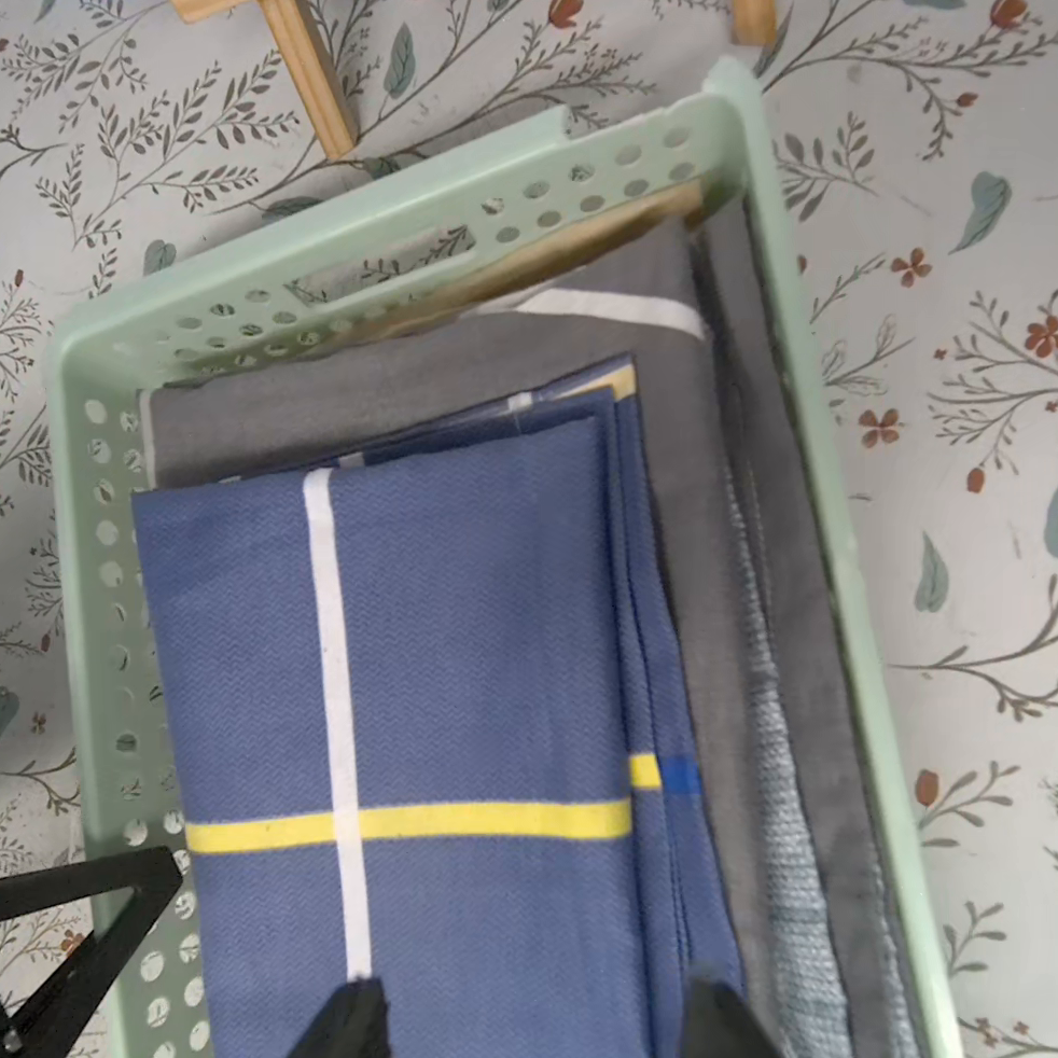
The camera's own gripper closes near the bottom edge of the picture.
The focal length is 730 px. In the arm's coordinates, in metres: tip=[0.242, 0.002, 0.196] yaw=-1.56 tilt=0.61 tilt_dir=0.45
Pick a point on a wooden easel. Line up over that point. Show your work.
Wooden easel: pixel (309, 70)
Where the gripper would land: (664, 835)
Offset right in the image ≈ -0.144 m
Offset up in the image ≈ 0.268 m
Image right, in the arm's axes = (cos(yaw), sin(yaw)) = (cos(-1.56), sin(-1.56)) = (0.011, -1.000)
Image up, in the arm's axes = (-sin(yaw), cos(yaw)) = (1.000, 0.011)
Move = offset right × image right + offset up × image up = -0.144 × (0.011, -1.000) + 0.268 × (1.000, 0.011) = (0.266, 0.147) m
Goal = tip + move = (0.242, 0.002) + (0.266, 0.147) = (0.508, 0.149) m
Length of the move = √(0.266² + 0.147²) = 0.304 m
Lined up already (within 0.02 m)? 0.304 ≥ 0.02, so no
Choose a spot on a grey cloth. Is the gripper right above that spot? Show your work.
Grey cloth: pixel (812, 698)
Where the gripper would land: (664, 835)
Offset right in the image ≈ 0.041 m
Offset up in the image ≈ 0.038 m
Image right, in the arm's axes = (cos(yaw), sin(yaw)) = (cos(-1.56), sin(-1.56)) = (0.011, -1.000)
Image up, in the arm's axes = (-sin(yaw), cos(yaw)) = (1.000, 0.011)
Move = offset right × image right + offset up × image up = 0.041 × (0.011, -1.000) + 0.038 × (1.000, 0.011) = (0.038, -0.041) m
Goal = tip + move = (0.242, 0.002) + (0.038, -0.041) = (0.280, -0.039) m
Length of the move = √(0.038² + (-0.041)²) = 0.056 m
Lined up (within 0.02 m)? 0.056 ≥ 0.02, so no
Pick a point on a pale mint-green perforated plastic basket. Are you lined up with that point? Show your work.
Pale mint-green perforated plastic basket: pixel (231, 312)
Where the gripper would land: (664, 835)
Offset right in the image ≈ -0.156 m
Offset up in the image ≈ 0.163 m
Image right, in the arm's axes = (cos(yaw), sin(yaw)) = (cos(-1.56), sin(-1.56)) = (0.011, -1.000)
Image up, in the arm's axes = (-sin(yaw), cos(yaw)) = (1.000, 0.011)
Move = offset right × image right + offset up × image up = -0.156 × (0.011, -1.000) + 0.163 × (1.000, 0.011) = (0.161, 0.158) m
Goal = tip + move = (0.242, 0.002) + (0.161, 0.158) = (0.403, 0.160) m
Length of the move = √(0.161² + 0.158²) = 0.226 m
Lined up (within 0.02 m)? 0.226 ≥ 0.02, so no
